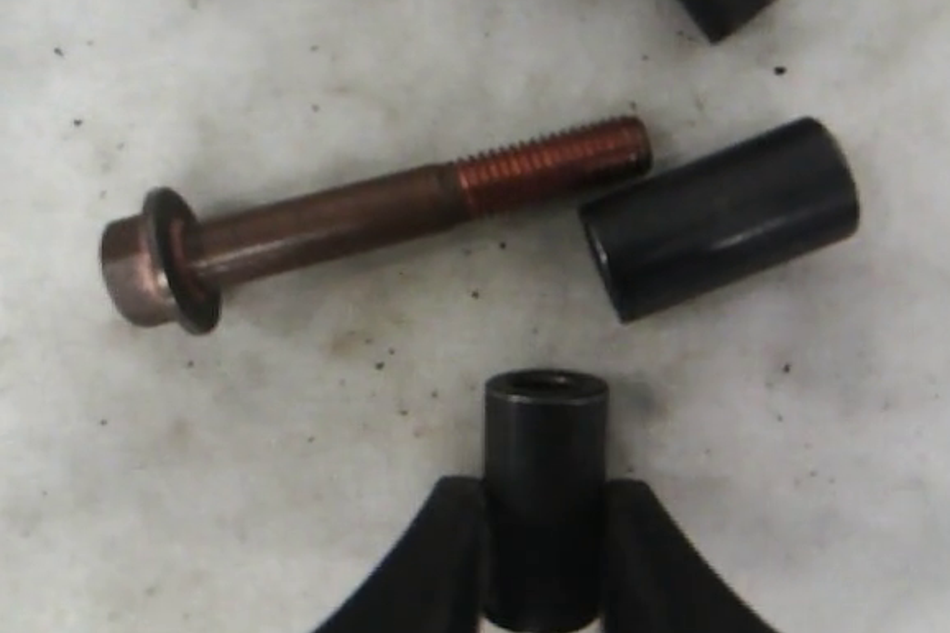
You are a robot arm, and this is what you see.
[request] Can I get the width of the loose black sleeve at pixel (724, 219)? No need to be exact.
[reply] 17 mm.
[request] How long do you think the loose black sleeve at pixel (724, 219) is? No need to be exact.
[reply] 34 mm.
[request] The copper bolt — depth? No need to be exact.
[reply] 110 mm.
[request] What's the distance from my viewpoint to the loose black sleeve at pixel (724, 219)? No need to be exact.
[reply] 105 mm.
